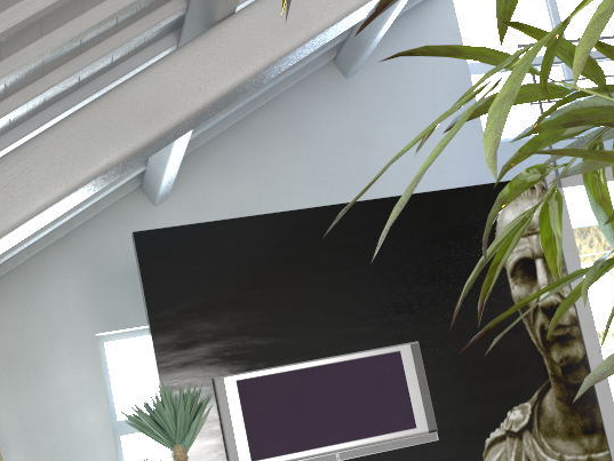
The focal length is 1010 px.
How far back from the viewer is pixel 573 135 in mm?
991

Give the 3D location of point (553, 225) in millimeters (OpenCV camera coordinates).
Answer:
(265, -5, 1090)

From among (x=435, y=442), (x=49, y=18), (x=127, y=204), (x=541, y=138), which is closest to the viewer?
(x=541, y=138)

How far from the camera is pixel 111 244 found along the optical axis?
25.9 feet

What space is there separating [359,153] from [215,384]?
312 centimetres

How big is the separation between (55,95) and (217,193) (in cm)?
305

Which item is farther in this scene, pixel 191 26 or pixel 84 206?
pixel 84 206

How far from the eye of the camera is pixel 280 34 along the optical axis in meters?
5.03

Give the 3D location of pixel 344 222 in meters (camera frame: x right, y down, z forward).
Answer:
(0.24, -0.05, 6.59)

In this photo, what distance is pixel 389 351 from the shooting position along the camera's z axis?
638cm

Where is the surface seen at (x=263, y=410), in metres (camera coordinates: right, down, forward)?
(-0.26, 1.09, 6.10)

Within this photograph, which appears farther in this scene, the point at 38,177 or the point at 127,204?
the point at 127,204

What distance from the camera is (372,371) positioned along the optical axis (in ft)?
20.7

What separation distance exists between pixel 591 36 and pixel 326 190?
311 inches

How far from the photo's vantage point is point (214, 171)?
823 cm

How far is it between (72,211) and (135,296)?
2.90 feet

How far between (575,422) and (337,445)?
1.65 metres

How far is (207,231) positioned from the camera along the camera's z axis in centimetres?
636

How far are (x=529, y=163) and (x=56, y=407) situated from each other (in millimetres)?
4506

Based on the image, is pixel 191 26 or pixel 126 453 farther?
pixel 126 453

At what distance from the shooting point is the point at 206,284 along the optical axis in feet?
20.6

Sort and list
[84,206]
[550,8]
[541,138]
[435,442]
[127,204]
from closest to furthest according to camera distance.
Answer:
1. [541,138]
2. [435,442]
3. [84,206]
4. [127,204]
5. [550,8]

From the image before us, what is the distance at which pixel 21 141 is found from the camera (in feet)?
17.3
